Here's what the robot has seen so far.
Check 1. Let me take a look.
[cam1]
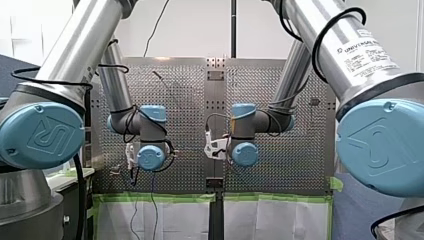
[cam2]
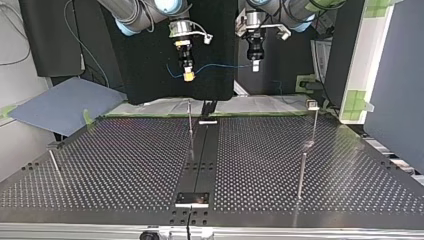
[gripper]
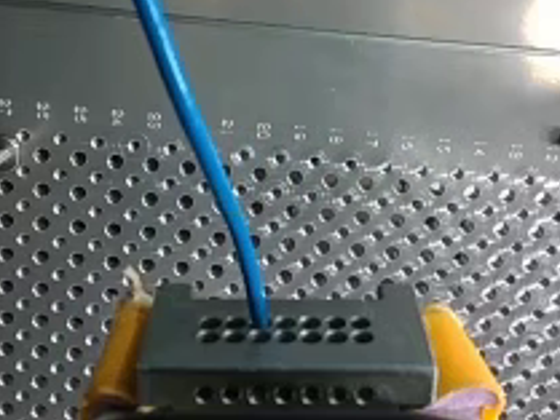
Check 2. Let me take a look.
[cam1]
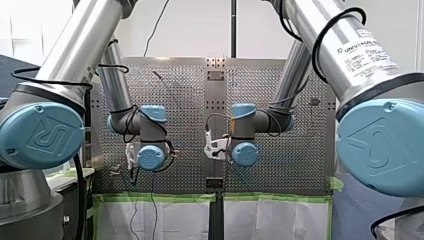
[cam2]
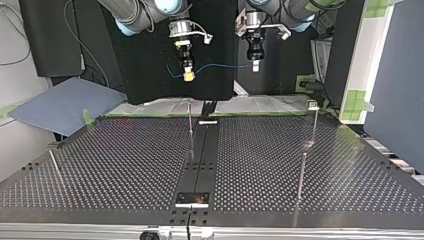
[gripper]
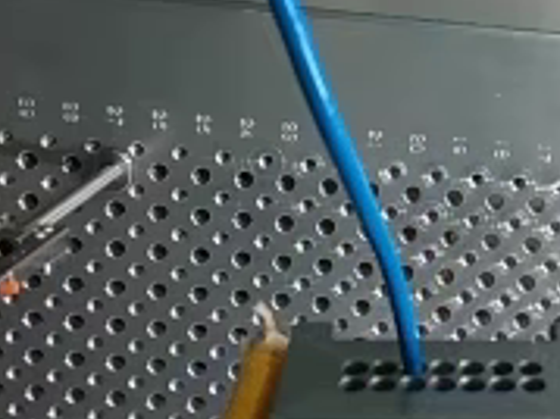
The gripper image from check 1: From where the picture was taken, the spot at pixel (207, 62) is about 0.43 m away.
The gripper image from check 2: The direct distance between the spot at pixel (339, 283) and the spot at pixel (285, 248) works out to 0.03 m.
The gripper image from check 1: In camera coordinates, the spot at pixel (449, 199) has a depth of 0.45 m.
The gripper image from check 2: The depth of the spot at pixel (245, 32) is 0.44 m.
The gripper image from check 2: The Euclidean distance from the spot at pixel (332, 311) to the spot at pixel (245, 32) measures 0.14 m.
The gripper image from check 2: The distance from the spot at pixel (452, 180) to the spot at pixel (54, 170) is 0.19 m.
